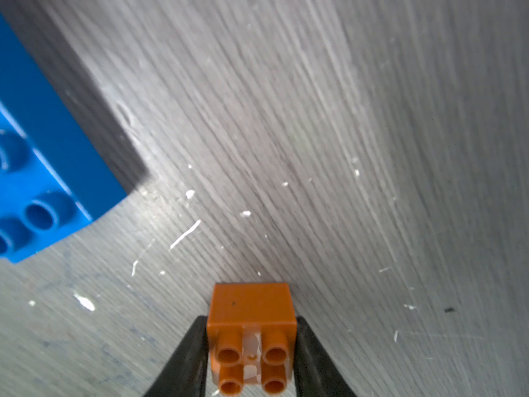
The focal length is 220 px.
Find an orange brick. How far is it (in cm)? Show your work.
Location: (253, 316)
Opposite edges: (208, 339), (295, 338)
Apparent size = sqrt((295 - 208)^2 + (339 - 338)^2) = 87 px
True size ≈ 3.1 cm
Depth = focal length * true size / apparent size = 220 * 3.1 / 87 = 7.8 cm
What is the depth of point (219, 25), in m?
0.06
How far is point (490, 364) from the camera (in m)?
0.11
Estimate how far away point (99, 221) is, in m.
0.08
